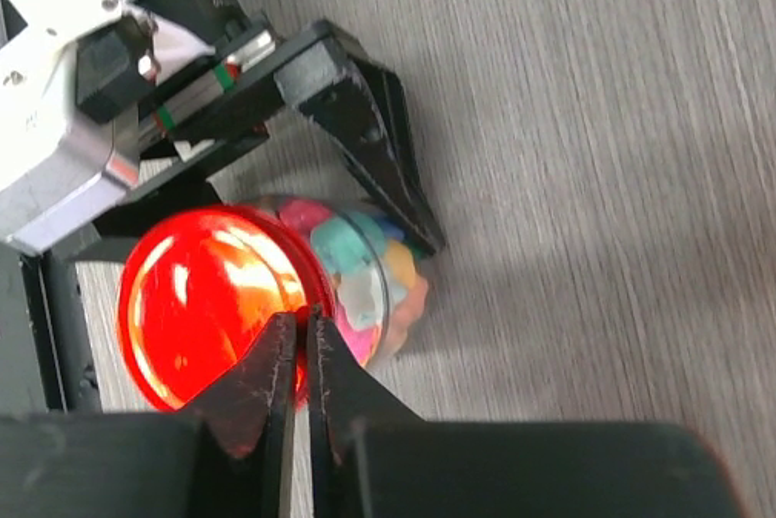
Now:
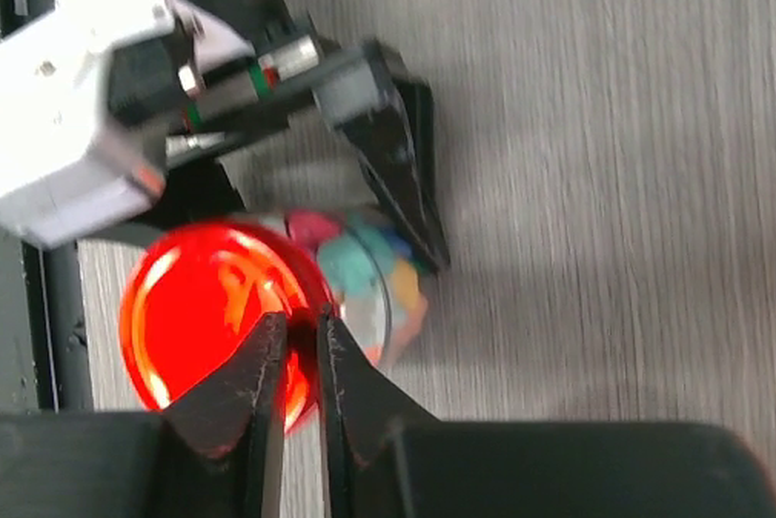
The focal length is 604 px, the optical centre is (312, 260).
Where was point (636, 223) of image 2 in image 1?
[617, 194]
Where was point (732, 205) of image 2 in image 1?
[706, 164]
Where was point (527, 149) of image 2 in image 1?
[501, 137]
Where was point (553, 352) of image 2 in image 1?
[554, 333]
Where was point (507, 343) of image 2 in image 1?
[508, 329]
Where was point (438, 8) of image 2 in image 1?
[399, 16]
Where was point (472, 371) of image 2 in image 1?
[477, 362]
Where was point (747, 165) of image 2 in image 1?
[715, 124]
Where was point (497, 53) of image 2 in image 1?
[459, 50]
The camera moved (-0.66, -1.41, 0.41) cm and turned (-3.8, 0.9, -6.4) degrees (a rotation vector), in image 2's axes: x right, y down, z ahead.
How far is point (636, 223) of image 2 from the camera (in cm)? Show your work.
Same point in image 1: (617, 194)
Lens distortion: small
Without the rotation = (617, 194) rotated by (3.8, -0.9, 6.4) degrees = (615, 188)
Parallax in y = 188 − 223 = -35 px
Pixels from centre = 188 − 260 = -72 px
Depth = (focal length × move down − pixels from centre × move ahead) ÷ parallax = (604 × (-1.41) − (-72) × 0.41) ÷ (-35) = (-851.64 − (-29.52)) ÷ (-35) = -822.12 ÷ (-35) = 23.5 cm
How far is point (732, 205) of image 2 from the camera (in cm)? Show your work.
Same point in image 1: (706, 164)
Lens distortion: small
Without the rotation = (706, 164) rotated by (3.8, -0.9, 6.4) degrees = (707, 168)
Parallax in y = 168 − 205 = -37 px
Pixels from centre = 168 − 260 = -92 px
Depth = (focal length × move down − pixels from centre × move ahead) ÷ parallax = (604 × (-1.41) − (-92) × 0.41) ÷ (-37) = (-851.64 − (-37.72)) ÷ (-37) = -813.92 ÷ (-37) = 22.0 cm
